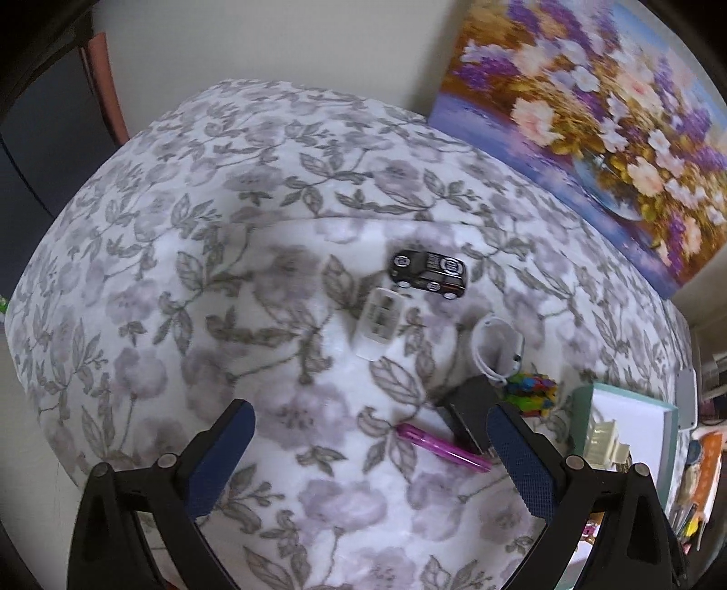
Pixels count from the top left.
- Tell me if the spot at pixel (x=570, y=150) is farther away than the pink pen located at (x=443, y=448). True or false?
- true
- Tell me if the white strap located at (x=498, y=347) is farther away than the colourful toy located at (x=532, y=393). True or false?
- true
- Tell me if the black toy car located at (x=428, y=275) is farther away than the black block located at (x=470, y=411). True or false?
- true
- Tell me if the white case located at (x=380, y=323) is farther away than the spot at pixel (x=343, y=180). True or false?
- false
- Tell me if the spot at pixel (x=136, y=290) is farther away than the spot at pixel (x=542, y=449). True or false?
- true
